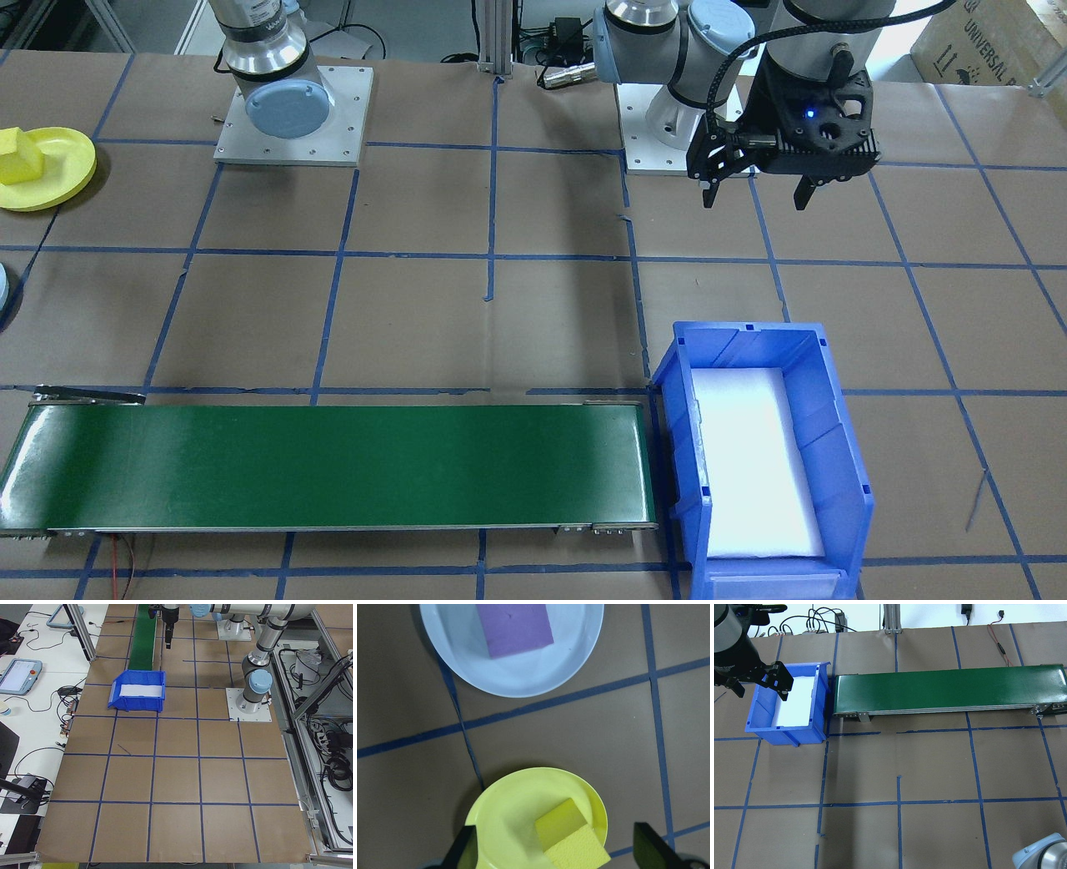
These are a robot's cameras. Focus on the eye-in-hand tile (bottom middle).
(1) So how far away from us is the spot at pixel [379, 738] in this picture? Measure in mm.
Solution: 288 millimetres
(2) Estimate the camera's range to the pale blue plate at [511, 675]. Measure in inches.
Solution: 11.4 inches
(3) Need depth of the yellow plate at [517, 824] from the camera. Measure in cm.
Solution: 33.7 centimetres
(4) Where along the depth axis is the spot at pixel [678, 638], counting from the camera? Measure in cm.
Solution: 31.3 centimetres
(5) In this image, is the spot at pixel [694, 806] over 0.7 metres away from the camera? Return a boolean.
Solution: false
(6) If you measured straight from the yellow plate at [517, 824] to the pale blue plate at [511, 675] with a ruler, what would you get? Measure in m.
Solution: 0.192 metres
